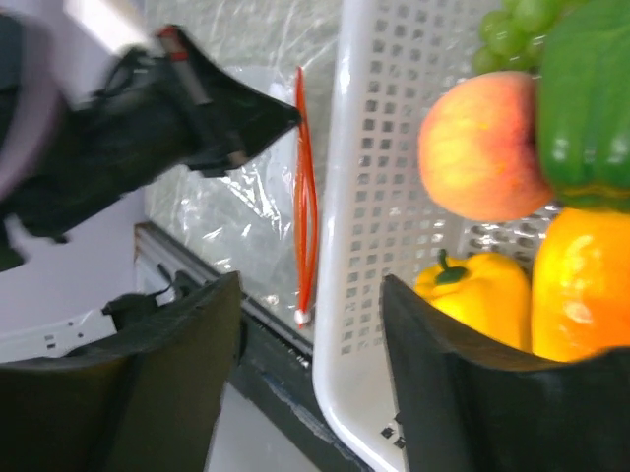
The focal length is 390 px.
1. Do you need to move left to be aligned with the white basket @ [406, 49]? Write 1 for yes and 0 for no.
0
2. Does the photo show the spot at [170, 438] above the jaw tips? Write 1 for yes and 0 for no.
0
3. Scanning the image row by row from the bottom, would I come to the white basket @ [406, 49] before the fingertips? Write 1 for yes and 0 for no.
0
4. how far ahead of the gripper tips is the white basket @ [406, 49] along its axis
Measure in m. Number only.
0.139
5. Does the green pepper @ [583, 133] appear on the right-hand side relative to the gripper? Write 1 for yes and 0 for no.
1
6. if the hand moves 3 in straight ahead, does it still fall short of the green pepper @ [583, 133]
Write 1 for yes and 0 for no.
0
